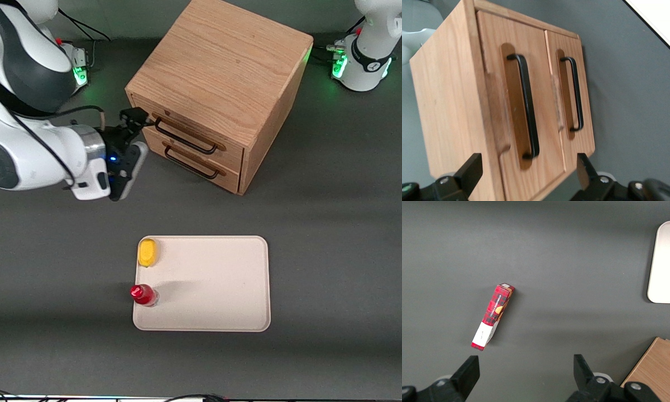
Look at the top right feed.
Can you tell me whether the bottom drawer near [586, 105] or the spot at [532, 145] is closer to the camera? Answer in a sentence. Of the bottom drawer near [586, 105] and the spot at [532, 145], the camera is closer to the spot at [532, 145].
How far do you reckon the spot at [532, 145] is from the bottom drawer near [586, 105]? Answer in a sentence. As the crow flies, the spot at [532, 145] to the bottom drawer near [586, 105] is 23.4 centimeters.
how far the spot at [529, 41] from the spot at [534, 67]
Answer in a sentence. From the spot at [529, 41] to the spot at [534, 67] it is 4.7 centimeters.
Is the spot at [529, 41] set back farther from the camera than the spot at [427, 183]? No
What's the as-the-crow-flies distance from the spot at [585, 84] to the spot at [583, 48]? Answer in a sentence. The distance from the spot at [585, 84] to the spot at [583, 48] is 10.4 centimeters.
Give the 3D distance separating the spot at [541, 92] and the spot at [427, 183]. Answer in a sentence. The direct distance between the spot at [541, 92] and the spot at [427, 183] works out to 65.3 centimeters.
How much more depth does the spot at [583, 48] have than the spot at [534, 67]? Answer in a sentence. The camera's distance to the spot at [583, 48] is greater than its distance to the spot at [534, 67] by 15.7 centimeters.
